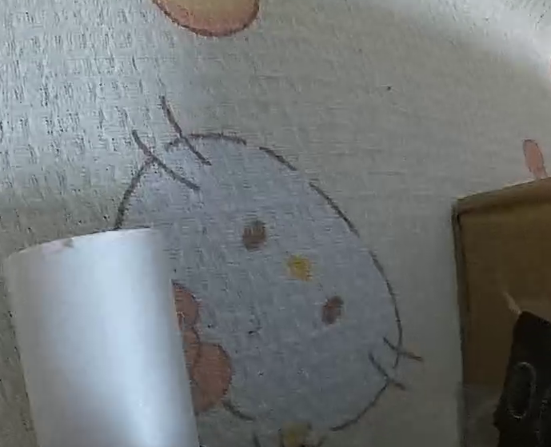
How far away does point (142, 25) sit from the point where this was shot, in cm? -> 16.8
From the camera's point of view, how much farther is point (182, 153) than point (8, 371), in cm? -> 4.2
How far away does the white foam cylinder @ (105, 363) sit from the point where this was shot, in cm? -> 9.5
